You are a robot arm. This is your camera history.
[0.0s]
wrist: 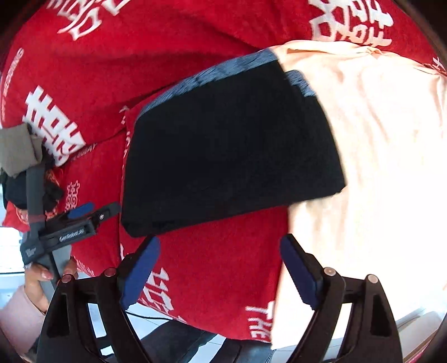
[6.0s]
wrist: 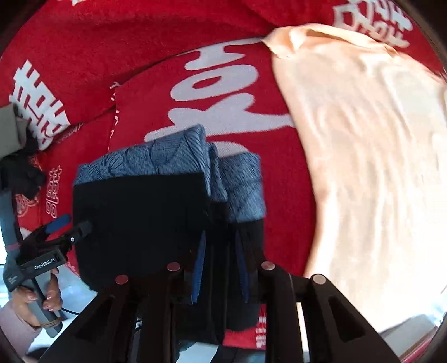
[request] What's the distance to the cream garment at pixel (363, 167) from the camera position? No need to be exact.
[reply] 131 millimeters
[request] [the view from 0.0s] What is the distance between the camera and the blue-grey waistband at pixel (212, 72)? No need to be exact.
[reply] 187 millimeters
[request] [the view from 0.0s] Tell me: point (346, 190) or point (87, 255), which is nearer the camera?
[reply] Point (346, 190)
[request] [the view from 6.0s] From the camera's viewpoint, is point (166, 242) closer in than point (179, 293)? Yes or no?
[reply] No
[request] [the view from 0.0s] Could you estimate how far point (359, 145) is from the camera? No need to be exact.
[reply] 158 millimeters
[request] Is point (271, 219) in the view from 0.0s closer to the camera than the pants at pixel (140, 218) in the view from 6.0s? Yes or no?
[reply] No
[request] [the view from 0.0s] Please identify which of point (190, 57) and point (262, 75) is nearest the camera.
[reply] Point (262, 75)
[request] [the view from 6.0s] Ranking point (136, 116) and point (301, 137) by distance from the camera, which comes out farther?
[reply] Point (136, 116)
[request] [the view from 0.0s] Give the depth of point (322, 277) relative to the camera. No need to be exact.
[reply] 64 millimeters
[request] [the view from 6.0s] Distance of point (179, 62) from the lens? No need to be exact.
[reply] 242 millimeters
